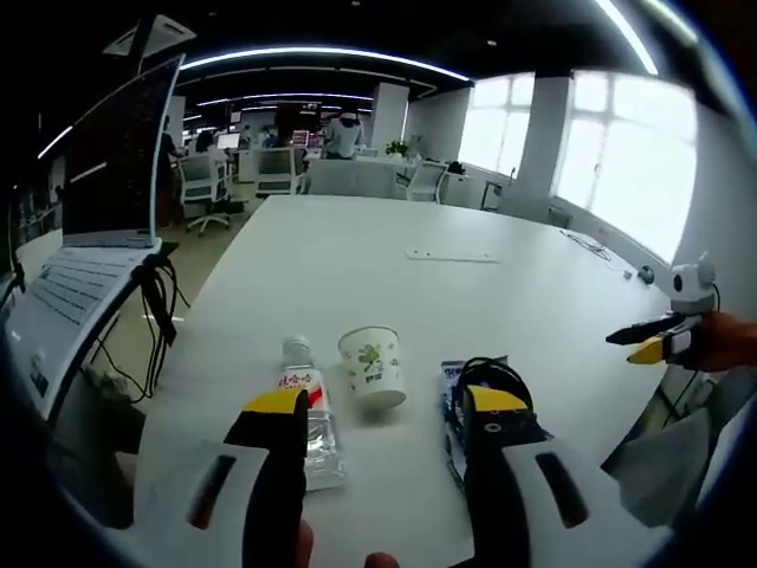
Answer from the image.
Width of the paper cup please.
[A] 8.7 centimeters
[B] 5.8 centimeters
[C] 3.9 centimeters
B
what depth is the paper cup at
[A] 187.7 centimeters
[B] 47.6 centimeters
[C] 23.9 centimeters
[D] 94.5 centimeters
C
